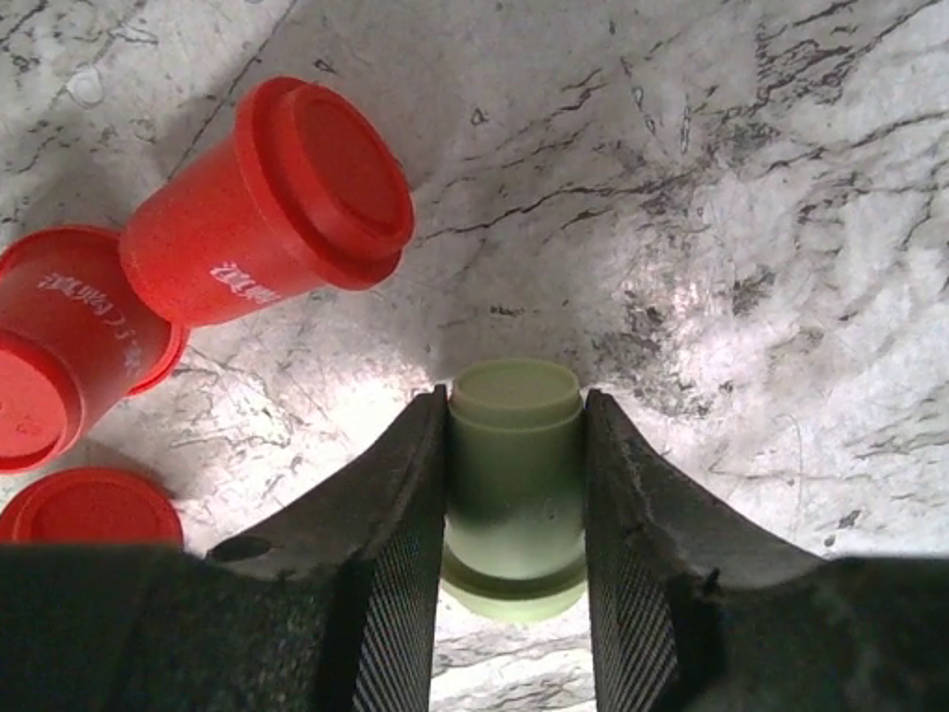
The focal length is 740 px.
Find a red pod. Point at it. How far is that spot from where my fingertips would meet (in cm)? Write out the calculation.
Where the fingertips would meet: pixel (499, 413), depth ≈ 14.9 cm
Red pod: pixel (293, 207), depth ≈ 10.8 cm
Forward = object depth - fingertip depth = 10.8 - 14.9 = -4.1 cm
Right of the fingertips ≈ -2.9 cm
Down from the fingertips ≈ -3.5 cm
Straight-line distance = sqrt(forward^2 + right^2 + down^2) = sqrt((-4.1)^2 + (-2.9)^2 + (-3.5)^2) = 6.1 cm
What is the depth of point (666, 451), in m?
0.170
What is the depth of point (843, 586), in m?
0.034
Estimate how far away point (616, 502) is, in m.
0.093
